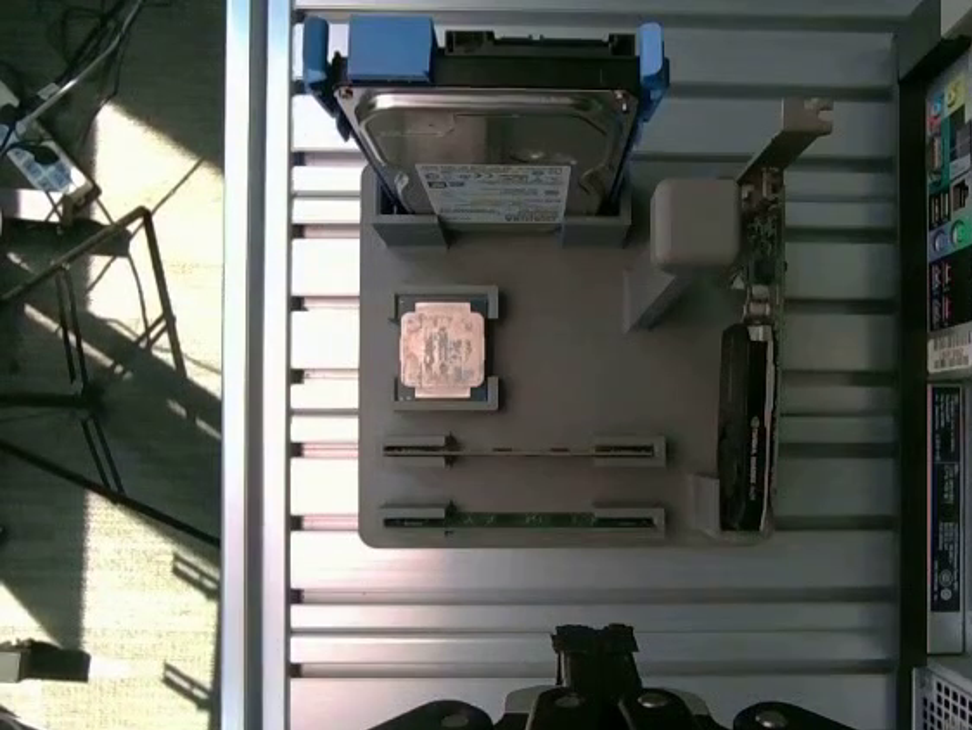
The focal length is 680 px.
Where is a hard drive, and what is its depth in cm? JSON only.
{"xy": [481, 128], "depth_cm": 23.8}
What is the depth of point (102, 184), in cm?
119.7
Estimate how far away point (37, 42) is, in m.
1.20
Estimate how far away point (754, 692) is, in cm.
36.7
